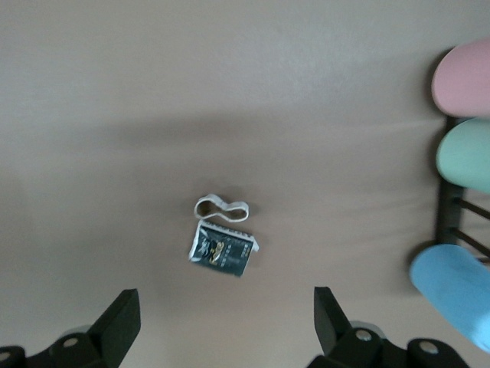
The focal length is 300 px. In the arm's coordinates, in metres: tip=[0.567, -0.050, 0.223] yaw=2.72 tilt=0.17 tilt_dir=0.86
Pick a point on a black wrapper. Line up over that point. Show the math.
Black wrapper: pixel (220, 251)
Going straight down, the gripper lands at: (244, 183)
Gap right in the picture ≈ -0.030 m
Gap up in the picture ≈ -0.082 m
Picture right, in the arm's axes = (cos(yaw), sin(yaw)) = (cos(2.72), sin(2.72)) = (-0.912, 0.409)
Picture up, in the arm's axes = (-sin(yaw), cos(yaw)) = (-0.409, -0.912)
Move = gap right × picture right + gap up × picture up = -0.030 × (-0.912, 0.409) + (-0.082) × (-0.409, -0.912) = (0.061, 0.063) m
Target = tip + move = (0.567, -0.050) + (0.061, 0.063) = (0.628, 0.013) m
Distance to move = √(0.061² + 0.063²) = 0.088 m
Lined up before moving (within 0.02 m)? 0.088 ≥ 0.02, so no
